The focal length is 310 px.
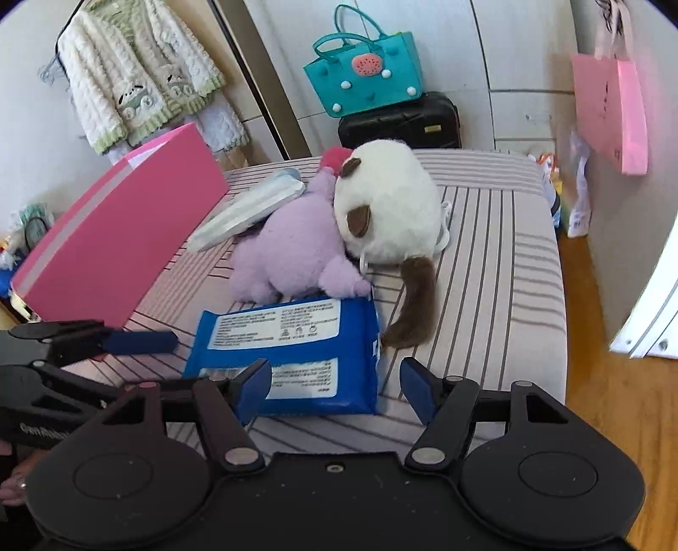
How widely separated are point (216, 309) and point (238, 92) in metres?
1.229

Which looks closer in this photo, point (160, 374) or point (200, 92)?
point (160, 374)

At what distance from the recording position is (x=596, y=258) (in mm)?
793

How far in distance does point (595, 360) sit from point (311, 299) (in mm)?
891

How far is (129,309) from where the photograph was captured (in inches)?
11.10

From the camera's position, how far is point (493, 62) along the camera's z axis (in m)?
0.692

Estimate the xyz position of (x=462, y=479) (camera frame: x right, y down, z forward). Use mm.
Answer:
(23, 33, 46)

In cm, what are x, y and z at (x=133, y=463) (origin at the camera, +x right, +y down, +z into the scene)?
(-3.9, 3.3, 4.6)

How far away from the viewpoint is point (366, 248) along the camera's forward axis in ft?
0.607

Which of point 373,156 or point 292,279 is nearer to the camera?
point 373,156

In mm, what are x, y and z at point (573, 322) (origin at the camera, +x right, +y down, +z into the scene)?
(713, 83, 744)

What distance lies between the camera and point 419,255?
19.0 cm

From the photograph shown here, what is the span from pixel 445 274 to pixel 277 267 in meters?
0.108

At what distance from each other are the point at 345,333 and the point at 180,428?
0.416 ft

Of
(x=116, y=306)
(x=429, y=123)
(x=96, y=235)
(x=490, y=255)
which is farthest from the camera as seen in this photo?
(x=429, y=123)

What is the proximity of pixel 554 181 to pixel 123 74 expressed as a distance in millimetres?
1495

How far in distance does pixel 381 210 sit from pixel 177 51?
122.7cm

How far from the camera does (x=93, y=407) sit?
10.0 cm

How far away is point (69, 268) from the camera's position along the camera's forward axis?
0.214 metres

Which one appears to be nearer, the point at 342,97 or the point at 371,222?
the point at 371,222

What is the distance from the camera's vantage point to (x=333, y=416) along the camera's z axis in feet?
0.514

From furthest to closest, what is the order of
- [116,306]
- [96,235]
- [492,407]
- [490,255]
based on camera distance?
[116,306] → [96,235] → [490,255] → [492,407]

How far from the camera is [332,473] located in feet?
0.171
